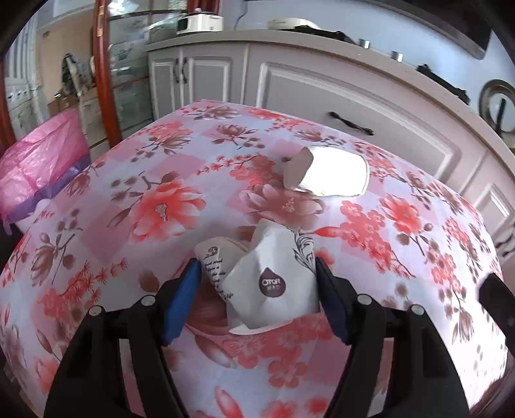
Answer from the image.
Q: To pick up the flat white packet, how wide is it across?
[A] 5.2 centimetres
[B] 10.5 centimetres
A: A
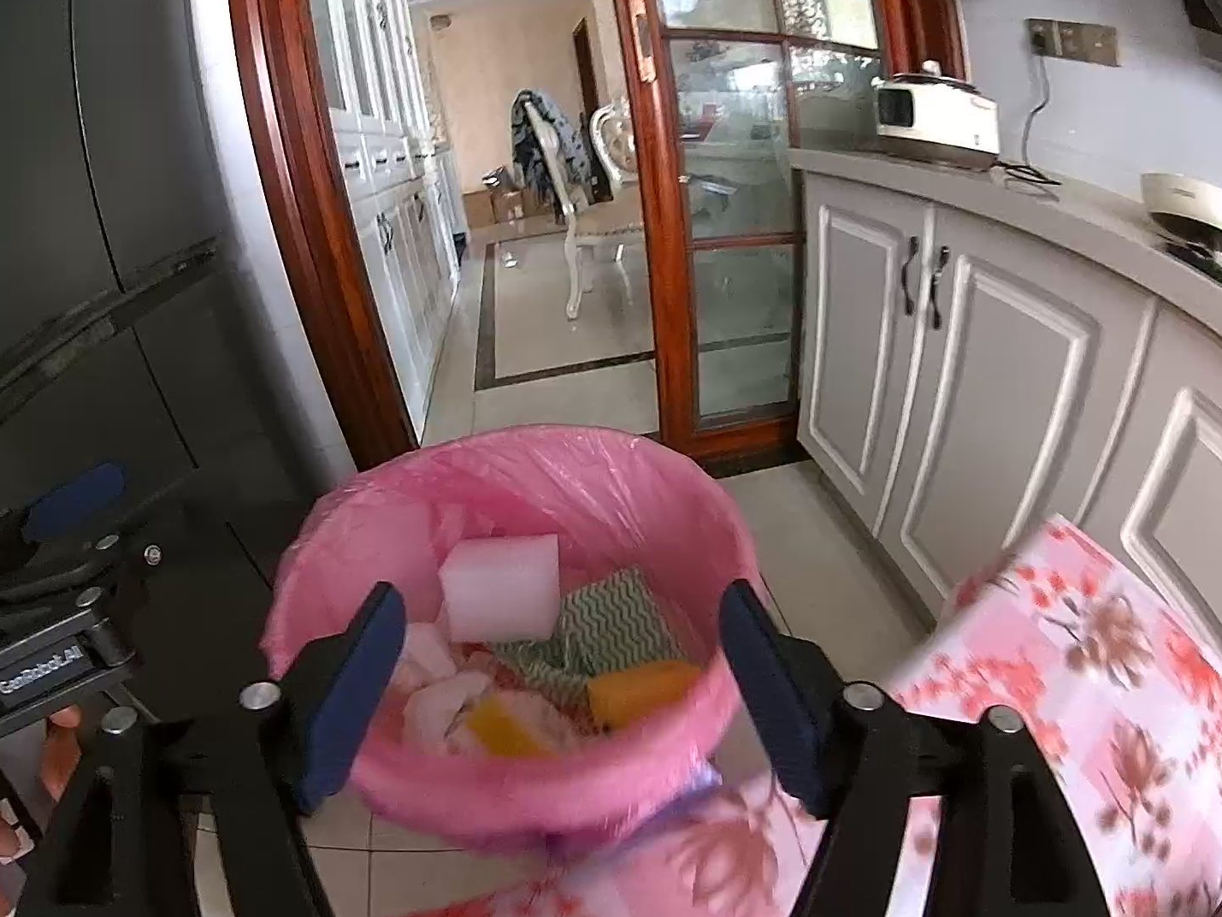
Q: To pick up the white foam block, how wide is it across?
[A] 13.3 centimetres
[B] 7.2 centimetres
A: B
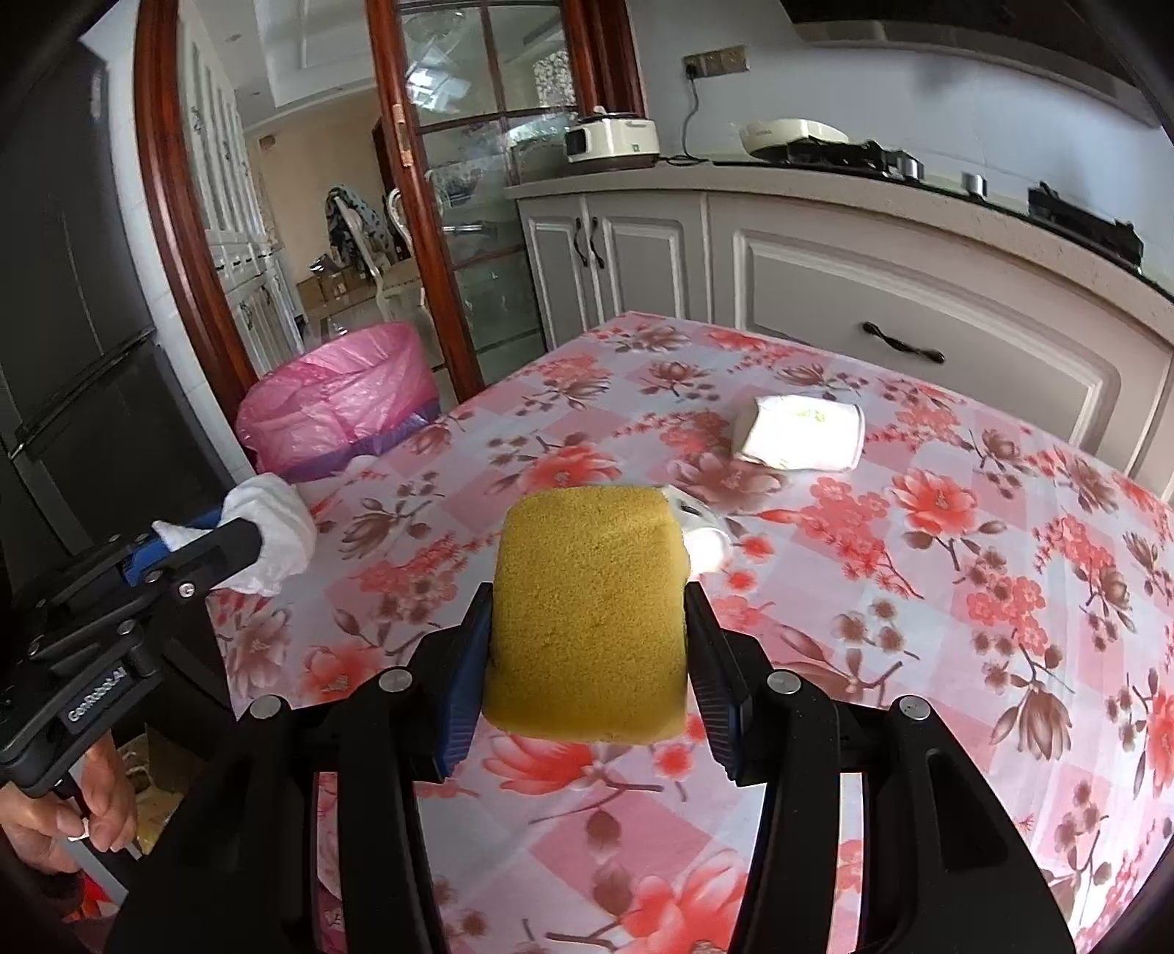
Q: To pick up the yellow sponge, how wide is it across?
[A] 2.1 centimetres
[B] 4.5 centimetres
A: B
